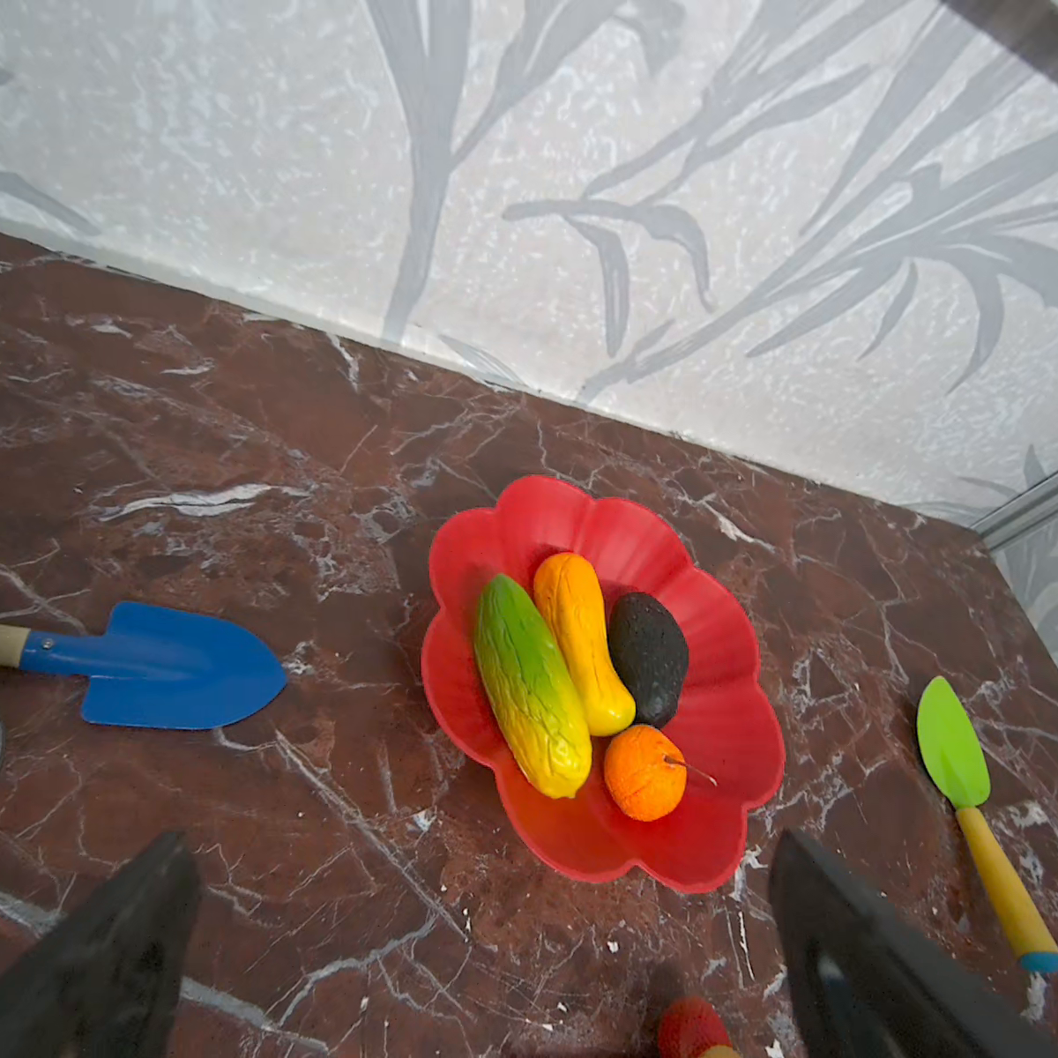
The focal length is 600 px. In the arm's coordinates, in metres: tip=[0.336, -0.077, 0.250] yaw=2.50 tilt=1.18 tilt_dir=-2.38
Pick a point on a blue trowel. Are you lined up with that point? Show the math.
Blue trowel: pixel (180, 668)
Going straight down, the gripper lands at: (276, 985)
Error right in the picture ≈ -0.077 m
Error up in the picture ≈ 0.128 m
Picture right, in the arm's axes = (cos(yaw), sin(yaw)) = (cos(2.50), sin(2.50)) = (-0.801, 0.598)
Picture up, in the arm's axes = (-sin(yaw), cos(yaw)) = (-0.598, -0.801)
Move = error right × picture right + error up × picture up = -0.077 × (-0.801, 0.598) + 0.128 × (-0.598, -0.801) = (-0.015, -0.149) m
Goal = tip + move = (0.336, -0.077) + (-0.015, -0.149) = (0.321, -0.226) m
Distance to move = √((-0.015)² + (-0.149)²) = 0.150 m
Lined up (within 0.02 m)? 0.150 ≥ 0.02, so no
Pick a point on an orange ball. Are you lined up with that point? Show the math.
Orange ball: pixel (645, 772)
Going straight down, the gripper lands at: (276, 985)
Error right in the picture ≈ 0.184 m
Error up in the picture ≈ 0.094 m
Picture right, in the arm's axes = (cos(yaw), sin(yaw)) = (cos(2.50), sin(2.50)) = (-0.801, 0.598)
Picture up, in the arm's axes = (-sin(yaw), cos(yaw)) = (-0.598, -0.801)
Move = error right × picture right + error up × picture up = 0.184 × (-0.801, 0.598) + 0.094 × (-0.598, -0.801) = (-0.204, 0.035) m
Goal = tip + move = (0.336, -0.077) + (-0.204, 0.035) = (0.132, -0.042) m
Distance to move = √((-0.204)² + 0.035²) = 0.207 m
Lined up (within 0.02 m)? 0.207 ≥ 0.02, so no
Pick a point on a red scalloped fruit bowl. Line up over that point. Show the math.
Red scalloped fruit bowl: pixel (729, 733)
Going straight down, the gripper lands at: (276, 985)
Error right in the picture ≈ 0.266 m
Error up in the picture ≈ 0.130 m
Picture right, in the arm's axes = (cos(yaw), sin(yaw)) = (cos(2.50), sin(2.50)) = (-0.801, 0.598)
Picture up, in the arm's axes = (-sin(yaw), cos(yaw)) = (-0.598, -0.801)
Move = error right × picture right + error up × picture up = 0.266 × (-0.801, 0.598) + 0.130 × (-0.598, -0.801) = (-0.291, 0.055) m
Goal = tip + move = (0.336, -0.077) + (-0.291, 0.055) = (0.045, -0.022) m
Distance to move = √((-0.291)² + 0.055²) = 0.296 m
Lined up to begin with (within 0.02 m)? 0.296 ≥ 0.02, so no
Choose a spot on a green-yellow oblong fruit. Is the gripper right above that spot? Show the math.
Green-yellow oblong fruit: pixel (532, 697)
Going straight down, the gripper lands at: (276, 985)
Error right in the picture ≈ 0.110 m
Error up in the picture ≈ 0.123 m
Picture right, in the arm's axes = (cos(yaw), sin(yaw)) = (cos(2.50), sin(2.50)) = (-0.801, 0.598)
Picture up, in the arm's axes = (-sin(yaw), cos(yaw)) = (-0.598, -0.801)
Move = error right × picture right + error up × picture up = 0.110 × (-0.801, 0.598) + 0.123 × (-0.598, -0.801) = (-0.162, -0.033) m
Goal = tip + move = (0.336, -0.077) + (-0.162, -0.033) = (0.174, -0.110) m
Distance to move = √((-0.162)² + (-0.033)²) = 0.165 m
Lined up (within 0.02 m)? 0.165 ≥ 0.02, so no
